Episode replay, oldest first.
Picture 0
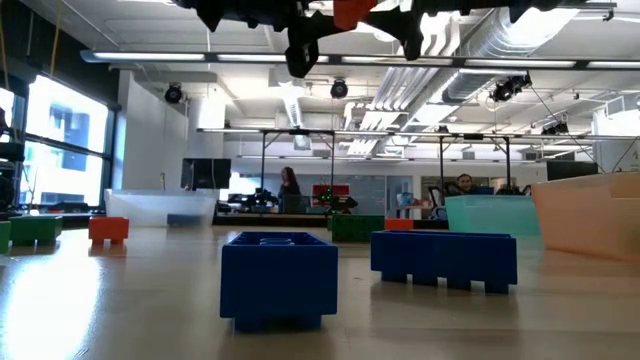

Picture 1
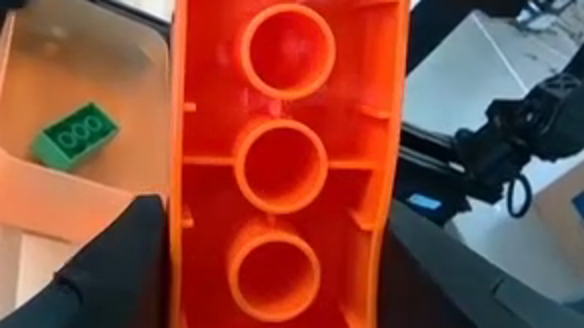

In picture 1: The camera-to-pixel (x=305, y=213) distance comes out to 3.8 inches.
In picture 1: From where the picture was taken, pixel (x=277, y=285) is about 3.8 inches away.
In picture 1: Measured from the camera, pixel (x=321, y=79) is 3.5 inches away.
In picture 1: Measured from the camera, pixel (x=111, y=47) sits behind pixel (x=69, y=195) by 6.7 inches.
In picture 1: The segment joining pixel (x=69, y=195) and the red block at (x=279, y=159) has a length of 12.4 inches.
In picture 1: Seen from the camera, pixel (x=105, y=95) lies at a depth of 21.1 inches.
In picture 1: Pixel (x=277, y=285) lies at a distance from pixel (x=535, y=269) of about 120.3 inches.
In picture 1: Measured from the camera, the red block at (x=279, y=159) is 3.7 inches away.
